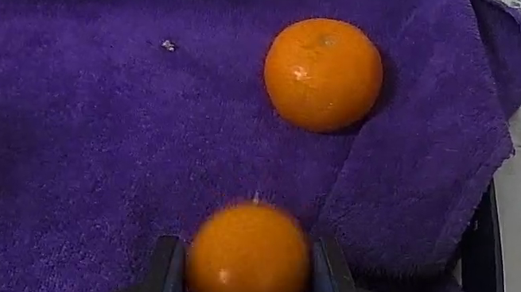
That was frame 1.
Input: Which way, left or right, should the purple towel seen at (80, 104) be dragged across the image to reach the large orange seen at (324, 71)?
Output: Right
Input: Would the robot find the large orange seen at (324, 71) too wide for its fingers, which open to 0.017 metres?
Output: Yes
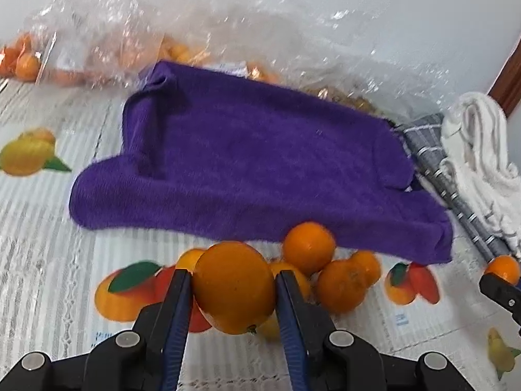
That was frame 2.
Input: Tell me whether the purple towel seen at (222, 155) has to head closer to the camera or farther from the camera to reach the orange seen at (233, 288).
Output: Closer
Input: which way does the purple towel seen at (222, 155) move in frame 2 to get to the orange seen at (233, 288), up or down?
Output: Down
